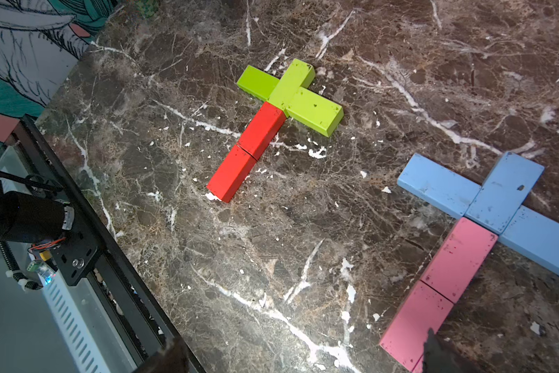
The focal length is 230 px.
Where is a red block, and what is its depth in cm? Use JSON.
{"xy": [268, 120], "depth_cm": 27.8}
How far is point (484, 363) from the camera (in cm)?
18.1
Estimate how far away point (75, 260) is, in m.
0.330
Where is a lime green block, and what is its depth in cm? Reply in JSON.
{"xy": [256, 81], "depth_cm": 29.7}
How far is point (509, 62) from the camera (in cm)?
22.3
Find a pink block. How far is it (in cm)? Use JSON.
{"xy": [448, 274], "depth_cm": 18.8}
